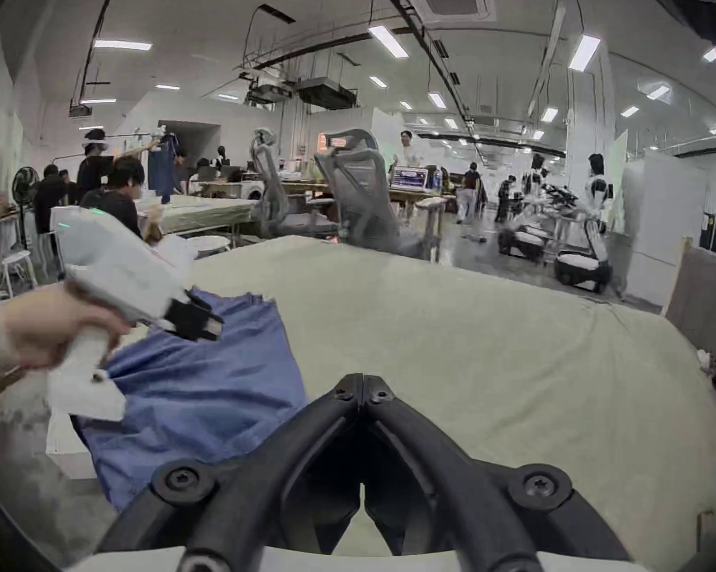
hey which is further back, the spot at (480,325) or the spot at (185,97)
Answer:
Between the spot at (480,325) and the spot at (185,97), the more distant from the lens is the spot at (185,97).
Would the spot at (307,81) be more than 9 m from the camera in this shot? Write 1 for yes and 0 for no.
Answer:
0
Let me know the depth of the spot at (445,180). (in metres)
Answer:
The camera is separated from the spot at (445,180) by 1.94 m.
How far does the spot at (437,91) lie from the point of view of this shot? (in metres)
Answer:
The z-distance from the camera to the spot at (437,91) is 5.70 m.
